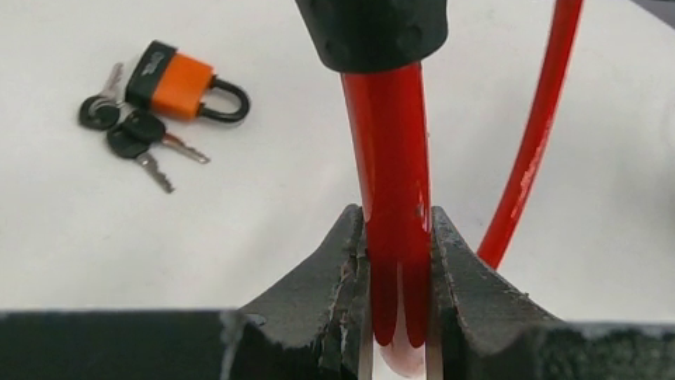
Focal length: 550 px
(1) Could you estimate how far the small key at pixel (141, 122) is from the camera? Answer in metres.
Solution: The depth is 0.333 metres.
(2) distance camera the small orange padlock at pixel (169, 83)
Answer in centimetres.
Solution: The depth is 33.9 centimetres.
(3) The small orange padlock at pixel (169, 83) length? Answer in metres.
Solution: It comes to about 0.069 metres.
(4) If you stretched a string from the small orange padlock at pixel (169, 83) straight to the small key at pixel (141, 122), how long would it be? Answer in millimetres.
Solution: Looks like 29 millimetres.
